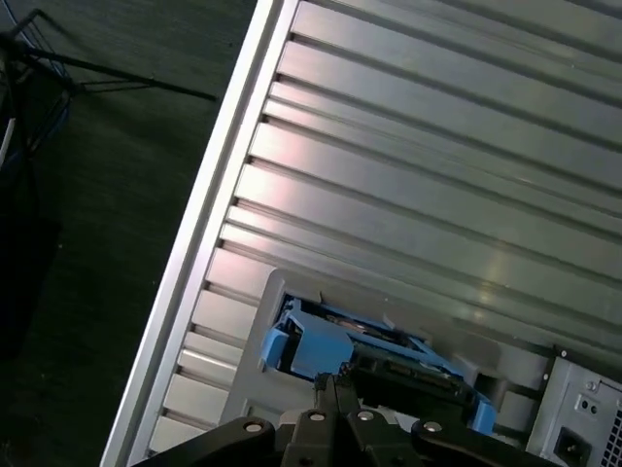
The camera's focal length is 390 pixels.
**Are the camera and the spot at (63, 15) less than 34in apart? Write 1 for yes and 0 for no.**
0

**Measure how far the spot at (202, 103) and the spot at (533, 151) are from each other. Give it in inches. Just the number.**
41.1

**Distance of the spot at (40, 197) from camera < 20in? Write 1 for yes and 0 for no.**
0

